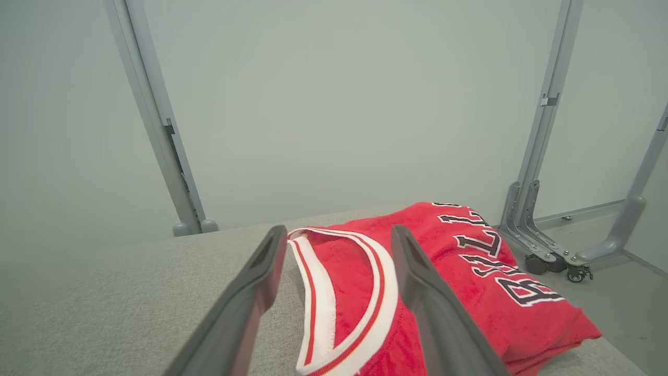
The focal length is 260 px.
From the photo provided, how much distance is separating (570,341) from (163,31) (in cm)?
76.7

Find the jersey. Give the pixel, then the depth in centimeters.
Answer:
(480, 306), 17.0 centimeters

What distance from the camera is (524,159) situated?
837mm

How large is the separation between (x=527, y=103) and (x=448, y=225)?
0.78 m

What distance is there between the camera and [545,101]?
75.1 centimetres

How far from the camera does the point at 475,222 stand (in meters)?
0.25

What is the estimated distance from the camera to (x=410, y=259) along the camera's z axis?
0.09 metres

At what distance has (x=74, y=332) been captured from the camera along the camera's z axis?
0.736 feet

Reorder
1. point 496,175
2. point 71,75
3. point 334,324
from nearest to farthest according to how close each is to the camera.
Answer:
point 334,324 < point 71,75 < point 496,175

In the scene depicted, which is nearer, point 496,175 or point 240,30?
point 240,30

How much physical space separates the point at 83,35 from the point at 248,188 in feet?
1.49

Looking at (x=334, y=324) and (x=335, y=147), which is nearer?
(x=334, y=324)

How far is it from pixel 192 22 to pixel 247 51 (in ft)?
0.38

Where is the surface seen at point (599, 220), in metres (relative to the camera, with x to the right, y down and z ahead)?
(1.015, 0.045, 0.926)

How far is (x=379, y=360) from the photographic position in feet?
0.50

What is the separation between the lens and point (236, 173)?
26.71 inches

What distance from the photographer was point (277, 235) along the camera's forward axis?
0.10m

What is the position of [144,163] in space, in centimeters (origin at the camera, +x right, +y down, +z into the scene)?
(-45.4, -11.0, 62.7)
